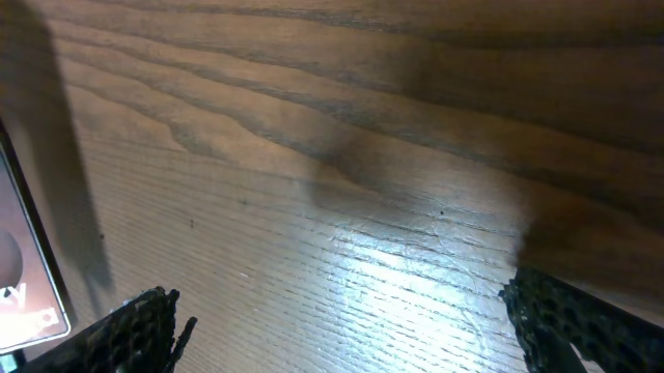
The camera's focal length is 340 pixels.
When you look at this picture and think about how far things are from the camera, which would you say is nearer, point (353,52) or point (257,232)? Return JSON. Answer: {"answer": "point (353,52)"}
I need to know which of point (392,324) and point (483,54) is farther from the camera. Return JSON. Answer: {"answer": "point (392,324)"}
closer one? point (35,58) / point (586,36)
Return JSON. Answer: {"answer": "point (586,36)"}
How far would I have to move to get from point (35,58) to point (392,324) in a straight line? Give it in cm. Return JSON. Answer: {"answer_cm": 26.0}
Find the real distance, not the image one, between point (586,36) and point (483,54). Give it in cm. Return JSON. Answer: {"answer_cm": 2.4}
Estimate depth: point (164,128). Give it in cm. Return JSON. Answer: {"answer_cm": 16.6}
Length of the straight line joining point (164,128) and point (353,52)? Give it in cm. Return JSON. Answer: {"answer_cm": 10.5}
